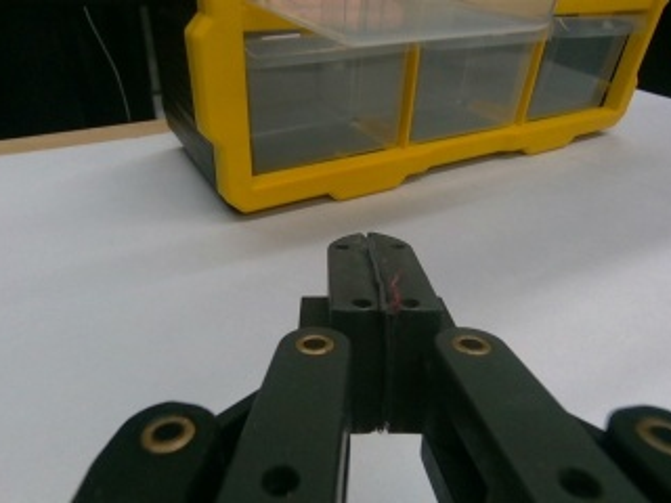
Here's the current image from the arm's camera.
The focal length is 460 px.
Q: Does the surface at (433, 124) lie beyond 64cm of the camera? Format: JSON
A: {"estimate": false}
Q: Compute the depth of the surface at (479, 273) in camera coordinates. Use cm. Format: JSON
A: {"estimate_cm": 24.8}
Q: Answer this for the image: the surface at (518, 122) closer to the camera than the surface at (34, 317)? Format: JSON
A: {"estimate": false}
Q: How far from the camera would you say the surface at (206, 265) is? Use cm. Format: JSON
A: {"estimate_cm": 24.2}
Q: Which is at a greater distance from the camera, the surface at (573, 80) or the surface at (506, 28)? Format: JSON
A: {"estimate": "surface at (573, 80)"}
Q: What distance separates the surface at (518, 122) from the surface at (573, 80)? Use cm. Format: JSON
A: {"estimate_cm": 6.9}
